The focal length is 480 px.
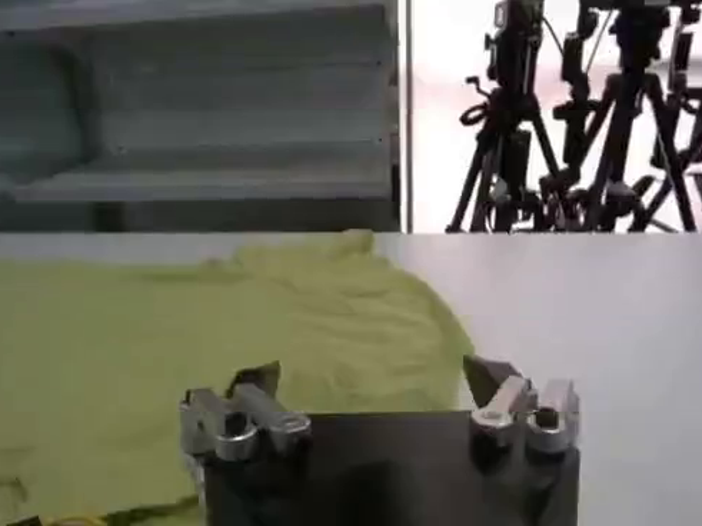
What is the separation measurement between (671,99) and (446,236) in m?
0.883

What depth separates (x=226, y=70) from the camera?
1.300 meters

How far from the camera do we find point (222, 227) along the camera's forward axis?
1441mm

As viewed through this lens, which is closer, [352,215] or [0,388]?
[0,388]

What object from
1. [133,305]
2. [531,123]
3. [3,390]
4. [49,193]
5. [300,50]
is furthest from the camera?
[300,50]

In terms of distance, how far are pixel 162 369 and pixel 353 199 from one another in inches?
42.19

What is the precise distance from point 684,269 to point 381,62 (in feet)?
3.288

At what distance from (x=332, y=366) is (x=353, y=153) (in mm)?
955

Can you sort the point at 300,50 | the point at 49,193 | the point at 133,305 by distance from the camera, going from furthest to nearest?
the point at 300,50 → the point at 49,193 → the point at 133,305

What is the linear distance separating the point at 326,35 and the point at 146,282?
990 millimetres

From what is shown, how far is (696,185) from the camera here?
1170 millimetres

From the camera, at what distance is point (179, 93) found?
4.409 ft

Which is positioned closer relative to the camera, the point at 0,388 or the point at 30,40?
the point at 0,388

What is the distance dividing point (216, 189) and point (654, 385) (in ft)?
3.089

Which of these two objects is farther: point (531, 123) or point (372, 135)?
point (372, 135)

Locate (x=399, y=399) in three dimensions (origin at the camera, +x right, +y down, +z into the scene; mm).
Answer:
(29, 82, 282)

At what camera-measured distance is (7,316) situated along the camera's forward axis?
413 mm

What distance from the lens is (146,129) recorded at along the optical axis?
1.397 m

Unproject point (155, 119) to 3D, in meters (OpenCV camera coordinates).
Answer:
(-0.564, -0.413, 1.382)

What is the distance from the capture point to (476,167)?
4.027ft

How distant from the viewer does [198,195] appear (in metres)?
1.067

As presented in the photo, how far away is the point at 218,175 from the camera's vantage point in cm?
112.6

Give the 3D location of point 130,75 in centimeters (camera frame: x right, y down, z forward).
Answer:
(-61.7, -52.6, 134.5)
